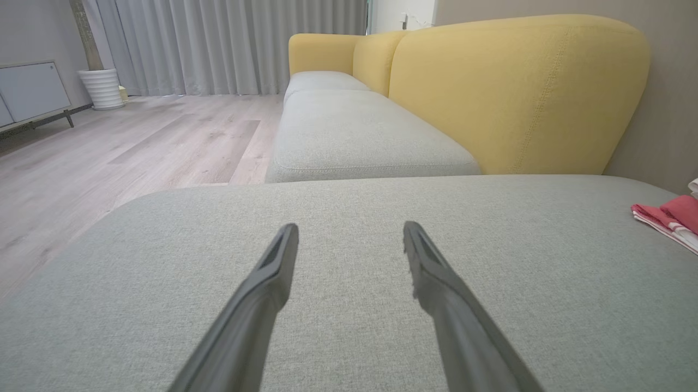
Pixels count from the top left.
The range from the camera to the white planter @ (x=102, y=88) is 2489 mm.
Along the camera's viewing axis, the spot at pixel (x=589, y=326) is 229 mm out.
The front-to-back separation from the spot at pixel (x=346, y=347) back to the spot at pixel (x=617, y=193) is 253 mm.
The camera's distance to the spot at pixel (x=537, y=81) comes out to 584 mm.
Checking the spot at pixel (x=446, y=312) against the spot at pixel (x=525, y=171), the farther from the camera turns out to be the spot at pixel (x=525, y=171).
